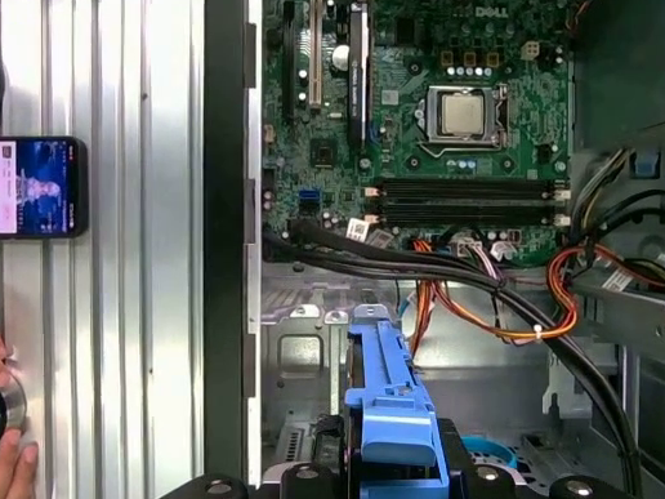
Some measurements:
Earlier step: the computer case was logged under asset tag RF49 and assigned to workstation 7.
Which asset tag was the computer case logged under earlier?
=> RF49
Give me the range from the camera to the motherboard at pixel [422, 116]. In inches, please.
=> around 16 inches
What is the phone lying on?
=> The phone is lying on a ridged, silvery metal surface.
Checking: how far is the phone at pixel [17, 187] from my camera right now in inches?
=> around 16 inches
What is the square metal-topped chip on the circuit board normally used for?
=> It is a processor, which carries out a computer's calculations and instructions.
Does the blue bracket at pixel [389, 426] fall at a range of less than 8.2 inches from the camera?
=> yes
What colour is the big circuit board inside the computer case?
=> The circuit board is green.
